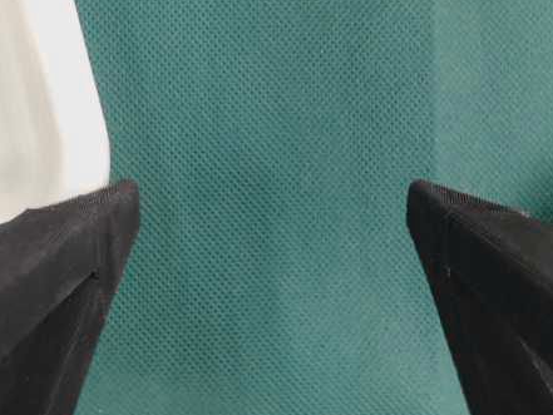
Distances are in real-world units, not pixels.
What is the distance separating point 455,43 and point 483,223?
0.288ft

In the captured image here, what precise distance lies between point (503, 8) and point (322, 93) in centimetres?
5.1

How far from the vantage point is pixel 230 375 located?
0.664 ft

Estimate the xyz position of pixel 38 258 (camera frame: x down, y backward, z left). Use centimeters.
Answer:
(0.8, -11.6, 3.5)

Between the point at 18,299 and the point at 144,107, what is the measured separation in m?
0.095

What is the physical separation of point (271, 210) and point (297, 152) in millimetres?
16

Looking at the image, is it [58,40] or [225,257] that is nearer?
[58,40]

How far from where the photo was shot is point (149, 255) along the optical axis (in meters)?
0.199

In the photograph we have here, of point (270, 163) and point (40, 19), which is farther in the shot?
point (270, 163)

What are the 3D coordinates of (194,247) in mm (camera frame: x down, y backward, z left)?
(10, -200, 20)

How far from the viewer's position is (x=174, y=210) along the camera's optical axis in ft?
0.653

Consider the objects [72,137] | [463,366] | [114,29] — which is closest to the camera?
[463,366]

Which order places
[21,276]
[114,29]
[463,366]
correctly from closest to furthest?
[21,276], [463,366], [114,29]

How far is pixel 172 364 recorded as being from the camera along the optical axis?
7.92 inches

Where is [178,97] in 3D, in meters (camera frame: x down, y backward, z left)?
(-0.028, -0.198, 0.024)

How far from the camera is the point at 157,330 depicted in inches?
7.89

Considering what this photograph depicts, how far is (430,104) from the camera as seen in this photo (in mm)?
203

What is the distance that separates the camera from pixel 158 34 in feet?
0.644

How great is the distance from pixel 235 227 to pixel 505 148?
0.072 metres

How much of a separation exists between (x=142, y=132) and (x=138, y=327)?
49 millimetres

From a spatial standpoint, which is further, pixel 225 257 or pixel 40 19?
pixel 225 257

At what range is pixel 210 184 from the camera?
19.9cm

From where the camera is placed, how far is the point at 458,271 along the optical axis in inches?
5.32
